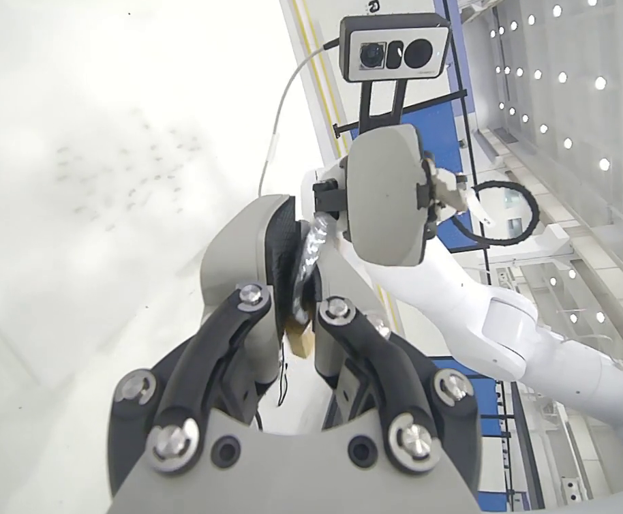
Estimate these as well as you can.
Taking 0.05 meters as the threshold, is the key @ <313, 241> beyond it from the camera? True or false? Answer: true
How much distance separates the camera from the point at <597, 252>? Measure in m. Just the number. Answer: 4.912
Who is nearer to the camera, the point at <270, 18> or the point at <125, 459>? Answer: point at <125, 459>
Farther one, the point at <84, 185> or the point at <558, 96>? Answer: point at <558, 96>
